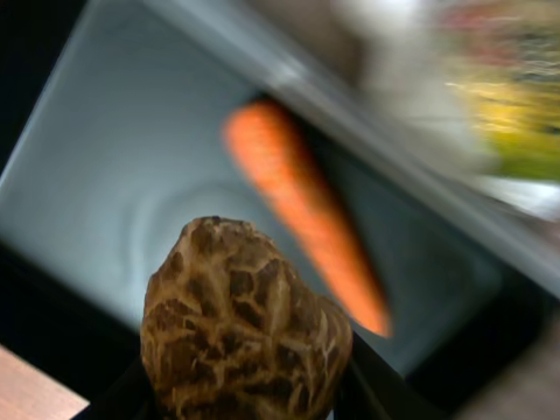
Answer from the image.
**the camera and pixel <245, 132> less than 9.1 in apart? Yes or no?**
Yes.

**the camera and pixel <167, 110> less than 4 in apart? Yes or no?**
No.

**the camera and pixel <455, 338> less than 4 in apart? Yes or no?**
No.

